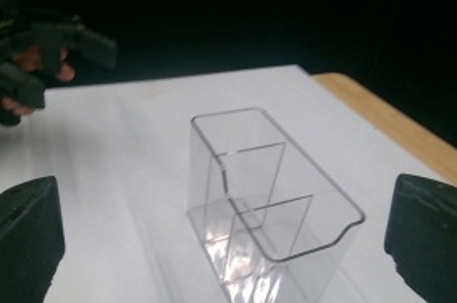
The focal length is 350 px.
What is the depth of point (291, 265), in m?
0.191
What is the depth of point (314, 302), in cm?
24.5
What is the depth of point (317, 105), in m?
0.498
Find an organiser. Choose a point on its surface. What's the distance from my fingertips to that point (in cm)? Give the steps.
Where the fingertips would meet: at (220, 192), depth ≈ 11.2 cm
Organiser: at (272, 223), depth ≈ 23.7 cm
Forward = object depth - fingertip depth = 23.7 - 11.2 = 12.5 cm
Right of the fingertips ≈ 4.5 cm
Down from the fingertips ≈ 3.0 cm
Distance = √(forward² + right² + down²) = √(12.5² + 4.5² + 3.0²) = 13.6 cm
